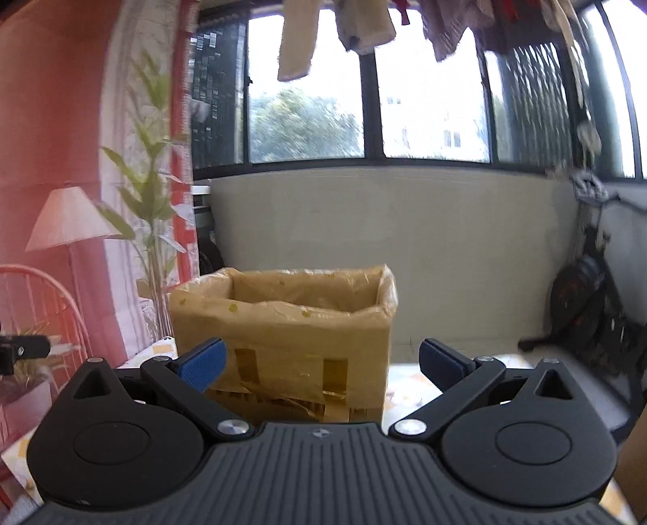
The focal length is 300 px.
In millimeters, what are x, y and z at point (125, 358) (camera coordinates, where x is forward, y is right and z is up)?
(635, -511, -235)

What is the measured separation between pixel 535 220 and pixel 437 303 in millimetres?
785

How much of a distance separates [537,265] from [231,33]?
2454mm

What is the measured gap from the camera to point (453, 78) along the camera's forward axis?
1.427 m

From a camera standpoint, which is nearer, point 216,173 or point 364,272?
point 364,272

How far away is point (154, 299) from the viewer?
76.2 cm

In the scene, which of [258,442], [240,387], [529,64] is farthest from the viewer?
[529,64]

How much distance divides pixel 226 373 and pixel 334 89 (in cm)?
167.4

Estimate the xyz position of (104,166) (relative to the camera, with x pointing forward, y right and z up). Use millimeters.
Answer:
(548, -519, 241)

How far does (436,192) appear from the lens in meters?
1.470

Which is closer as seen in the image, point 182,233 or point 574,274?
point 182,233

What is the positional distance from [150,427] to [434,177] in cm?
161.9

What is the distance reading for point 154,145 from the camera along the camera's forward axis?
71.6cm

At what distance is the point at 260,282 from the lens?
0.533 metres

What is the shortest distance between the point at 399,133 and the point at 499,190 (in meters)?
0.650

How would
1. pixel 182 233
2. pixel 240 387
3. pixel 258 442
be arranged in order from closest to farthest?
pixel 258 442 → pixel 240 387 → pixel 182 233

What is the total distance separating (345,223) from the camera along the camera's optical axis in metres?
1.556

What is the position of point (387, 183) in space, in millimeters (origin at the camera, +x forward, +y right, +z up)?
(1491, 340, 436)

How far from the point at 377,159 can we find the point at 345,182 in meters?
0.265

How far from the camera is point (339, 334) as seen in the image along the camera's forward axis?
1.044ft

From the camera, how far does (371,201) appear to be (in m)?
1.519

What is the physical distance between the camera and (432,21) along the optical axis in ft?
3.251

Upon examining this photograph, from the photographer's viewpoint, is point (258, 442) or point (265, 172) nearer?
point (258, 442)
